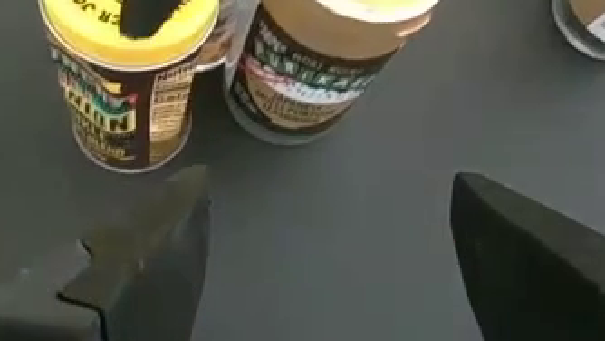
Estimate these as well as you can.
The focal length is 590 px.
TCP approach offset of the peach-topped jar = 7.1 cm
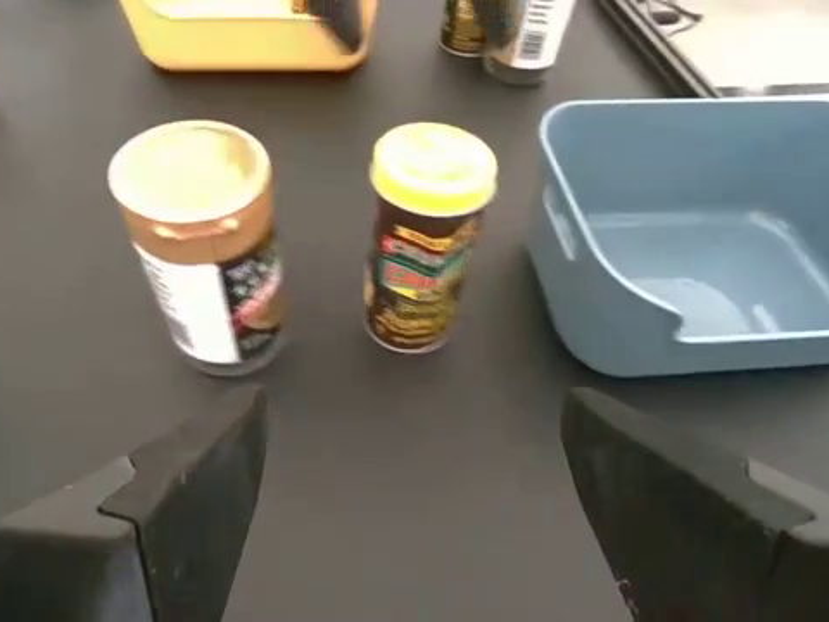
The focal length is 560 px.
TCP approach offset of the peach-topped jar at (194, 242) = 10.1 cm
